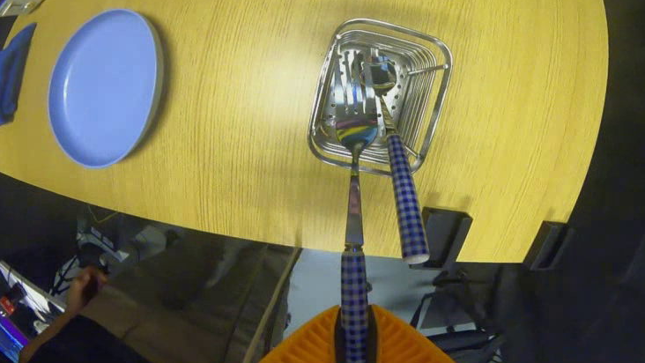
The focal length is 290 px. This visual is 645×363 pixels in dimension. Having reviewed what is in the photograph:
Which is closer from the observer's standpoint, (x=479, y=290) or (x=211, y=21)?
(x=211, y=21)

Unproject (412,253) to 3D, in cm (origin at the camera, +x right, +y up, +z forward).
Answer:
(4.5, -4.2, 13.6)

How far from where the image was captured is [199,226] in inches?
12.69

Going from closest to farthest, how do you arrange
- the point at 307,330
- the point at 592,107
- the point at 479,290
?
1. the point at 307,330
2. the point at 592,107
3. the point at 479,290

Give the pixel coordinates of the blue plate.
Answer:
[104,87]

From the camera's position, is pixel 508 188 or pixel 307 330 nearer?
pixel 307 330

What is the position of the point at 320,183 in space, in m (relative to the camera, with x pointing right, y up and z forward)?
(-0.002, -0.002, 0.292)

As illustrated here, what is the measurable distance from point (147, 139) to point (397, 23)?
306 millimetres

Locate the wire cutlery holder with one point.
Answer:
(434, 56)

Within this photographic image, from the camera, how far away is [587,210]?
276mm

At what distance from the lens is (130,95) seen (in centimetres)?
27.1

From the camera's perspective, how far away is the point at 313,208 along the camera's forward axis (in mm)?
302

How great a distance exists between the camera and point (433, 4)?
0.225 m

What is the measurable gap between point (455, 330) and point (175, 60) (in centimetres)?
149.8

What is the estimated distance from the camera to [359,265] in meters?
0.129

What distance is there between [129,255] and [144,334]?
99.3cm

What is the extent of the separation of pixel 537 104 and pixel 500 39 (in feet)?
0.312

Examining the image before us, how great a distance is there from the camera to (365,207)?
0.304 meters

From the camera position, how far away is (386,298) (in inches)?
45.60

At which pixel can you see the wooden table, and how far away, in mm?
(247, 26), 247 mm
